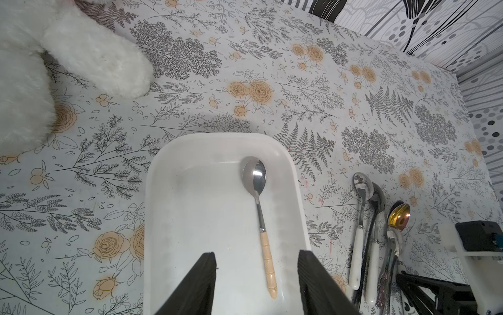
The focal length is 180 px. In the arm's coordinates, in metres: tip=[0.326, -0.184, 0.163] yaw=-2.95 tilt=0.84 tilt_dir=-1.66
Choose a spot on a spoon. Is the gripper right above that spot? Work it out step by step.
Spoon: pixel (364, 186)
Where the gripper would land: (221, 238)
Gap right in the picture ≈ 0.255 m
Gap up in the picture ≈ 0.078 m
Picture right, in the arm's axes = (cos(yaw), sin(yaw)) = (cos(-2.95), sin(-2.95)) = (-0.982, -0.190)
Picture up, in the arm's axes = (-sin(yaw), cos(yaw)) = (0.190, -0.982)
Move = gap right * picture right + gap up * picture up = 0.255 * (-0.982, -0.190) + 0.078 * (0.190, -0.982) = (-0.236, -0.125) m
Goal = tip + move = (0.326, -0.184) + (-0.236, -0.125) = (0.090, -0.309) m
Length of the move = sqrt((-0.236)^2 + (-0.125)^2) = 0.267 m
Lined up (within 0.02 m)? 0.267 >= 0.02, so no
